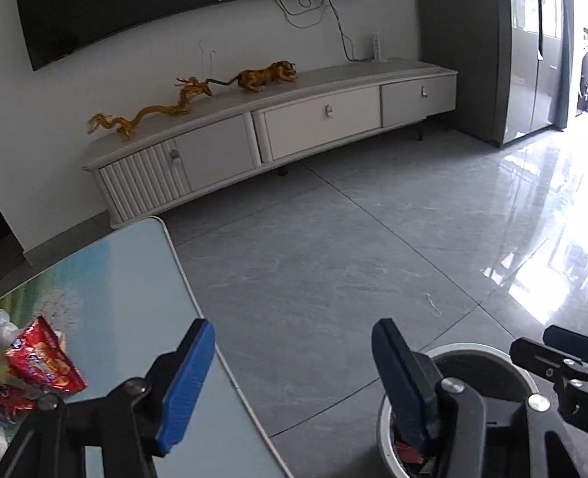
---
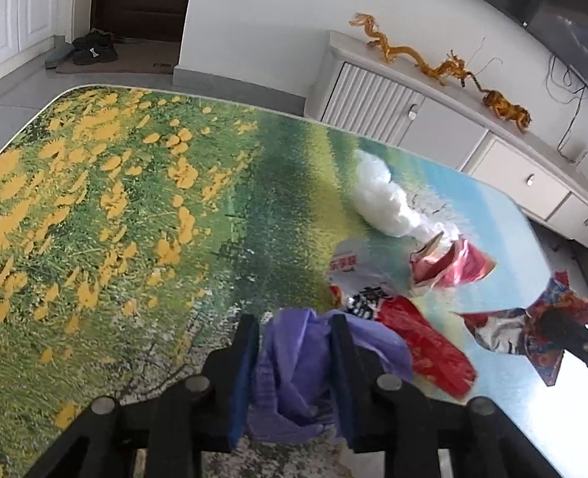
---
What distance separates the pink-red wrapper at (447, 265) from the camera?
19.0 cm.
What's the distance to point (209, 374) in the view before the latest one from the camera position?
23.3 cm.
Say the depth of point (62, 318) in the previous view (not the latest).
29.4 cm.
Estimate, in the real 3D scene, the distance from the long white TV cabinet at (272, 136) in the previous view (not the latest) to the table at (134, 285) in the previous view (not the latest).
97.5 cm.
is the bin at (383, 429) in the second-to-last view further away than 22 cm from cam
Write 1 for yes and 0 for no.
1
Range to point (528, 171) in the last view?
102.7 cm.
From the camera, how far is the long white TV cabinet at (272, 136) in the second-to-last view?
118.1 cm.
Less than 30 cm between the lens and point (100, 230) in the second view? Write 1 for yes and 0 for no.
1
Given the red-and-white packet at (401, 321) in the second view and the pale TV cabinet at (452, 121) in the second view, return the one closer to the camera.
The red-and-white packet.
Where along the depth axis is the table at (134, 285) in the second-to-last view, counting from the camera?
32.2 cm.
